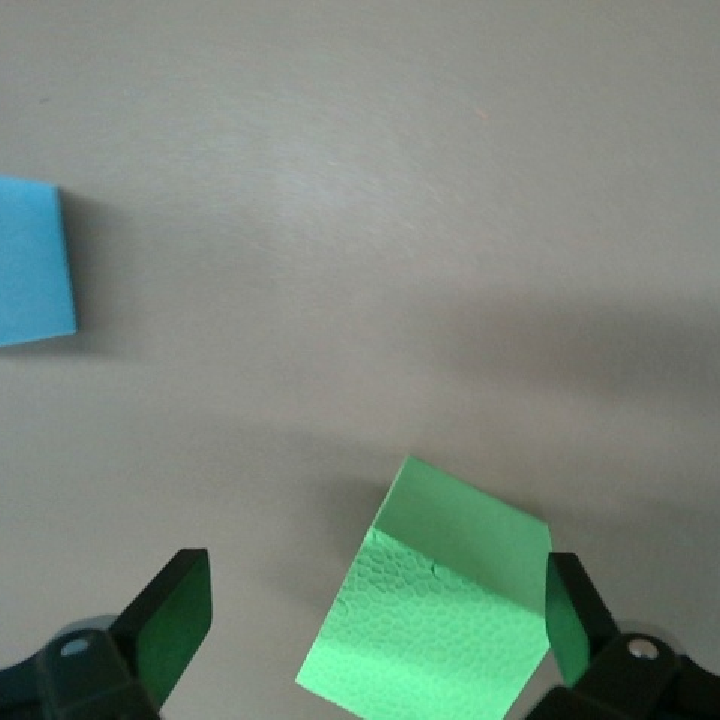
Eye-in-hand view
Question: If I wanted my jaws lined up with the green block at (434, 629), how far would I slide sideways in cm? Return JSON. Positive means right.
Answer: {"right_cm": 1.6}

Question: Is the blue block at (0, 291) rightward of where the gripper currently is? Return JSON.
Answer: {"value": false}

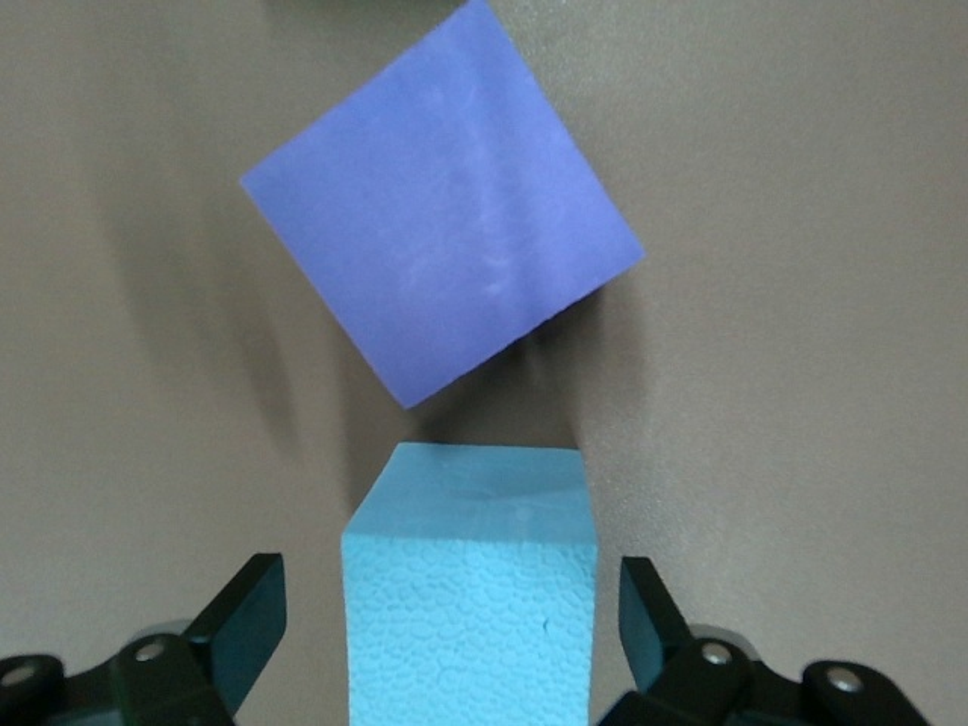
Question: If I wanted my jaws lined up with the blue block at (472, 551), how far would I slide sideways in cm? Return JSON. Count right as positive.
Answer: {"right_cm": 0.7}

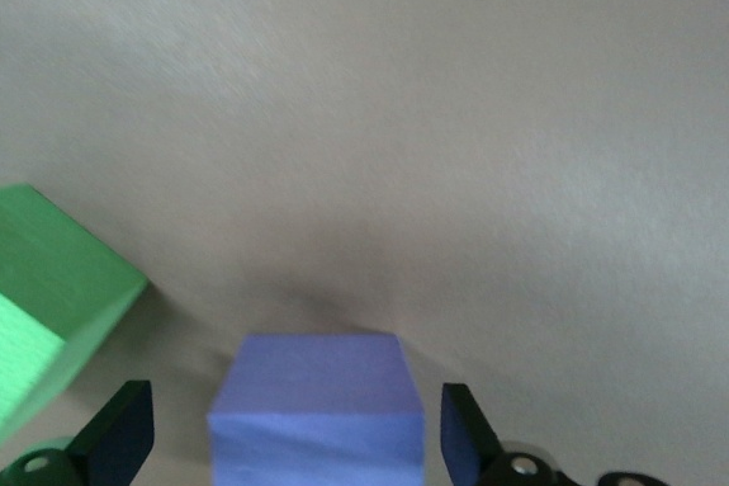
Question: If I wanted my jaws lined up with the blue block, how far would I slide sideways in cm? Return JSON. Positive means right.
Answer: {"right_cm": 0.7}

